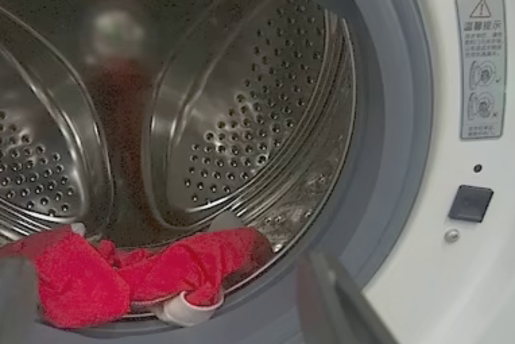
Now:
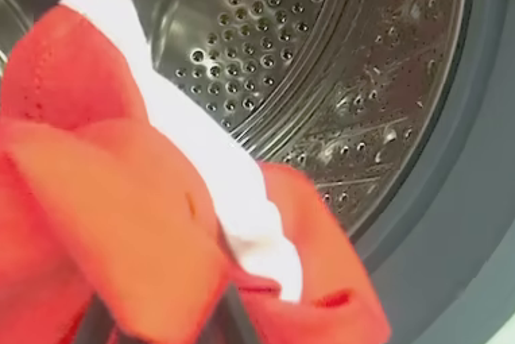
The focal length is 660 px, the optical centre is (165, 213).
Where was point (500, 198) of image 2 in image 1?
[351, 223]
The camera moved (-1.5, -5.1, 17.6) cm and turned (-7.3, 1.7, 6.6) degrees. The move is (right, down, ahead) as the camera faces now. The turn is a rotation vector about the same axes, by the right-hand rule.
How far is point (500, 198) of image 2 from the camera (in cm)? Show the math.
Match in image 1: (351, 223)
Lens distortion: small
Without the rotation = (351, 223) rotated by (7.3, -1.7, -6.6) degrees = (327, 119)
Disparity in x = 327 - 500 = -173 px
Pixels from centre = 327 - 165 = 162 px
Depth = (focal length * move right - pixels from centre * move ahead) / disparity = (660 * (-1.5) - 162 * 17.6) / (-173) = (-990 - 2851.2) / (-173) = -3841.2 / (-173) = 22.2 cm
